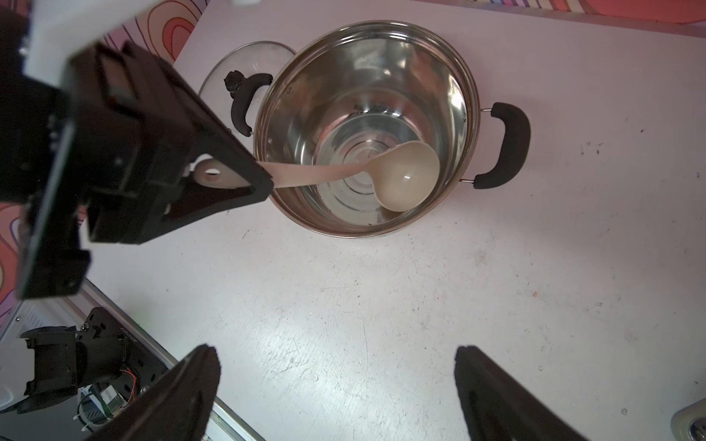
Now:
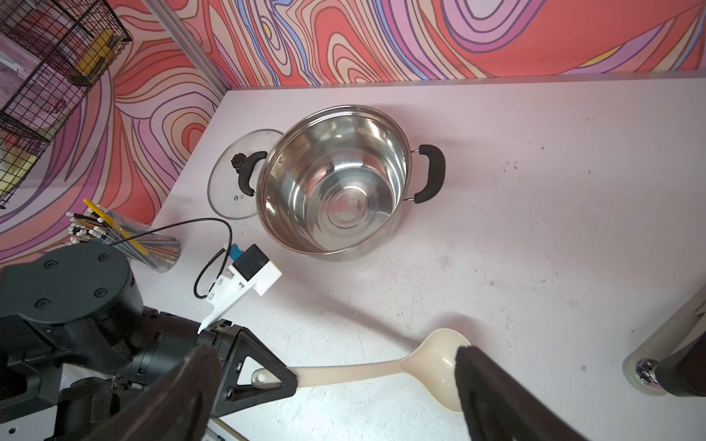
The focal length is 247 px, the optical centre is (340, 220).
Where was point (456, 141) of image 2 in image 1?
[524, 99]
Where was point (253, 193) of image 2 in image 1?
[250, 133]
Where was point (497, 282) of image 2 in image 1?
[541, 294]
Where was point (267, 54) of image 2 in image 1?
out of view
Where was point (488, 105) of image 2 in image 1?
[579, 56]
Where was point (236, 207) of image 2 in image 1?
hidden
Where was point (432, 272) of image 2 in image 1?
[462, 268]
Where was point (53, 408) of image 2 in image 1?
moved
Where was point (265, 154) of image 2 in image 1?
[270, 79]
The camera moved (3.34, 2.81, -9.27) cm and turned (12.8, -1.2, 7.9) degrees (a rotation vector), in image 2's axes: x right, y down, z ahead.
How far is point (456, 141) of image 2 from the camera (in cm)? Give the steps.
In image 1: (524, 99)
Lens distortion: small, but non-square pixels can throw off triangulation
Estimated depth ≈ 48.1 cm
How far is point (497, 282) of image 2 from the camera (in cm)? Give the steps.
In image 1: (541, 294)
Lens distortion: small
Without the rotation = (541, 294) rotated by (-12.8, 1.2, -7.9) degrees = (581, 328)
Disparity in x = 581 - 497 = 84 px
Pixels from centre = 581 - 340 = 241 px
Depth = (focal length × move right - pixels from centre × move ahead) / disparity = (247 × 3.34 - 241 × (-9.27)) / 84 = (824.98 - (-2234.07)) / 84 = 3059.05 / 84 = 36.4 cm
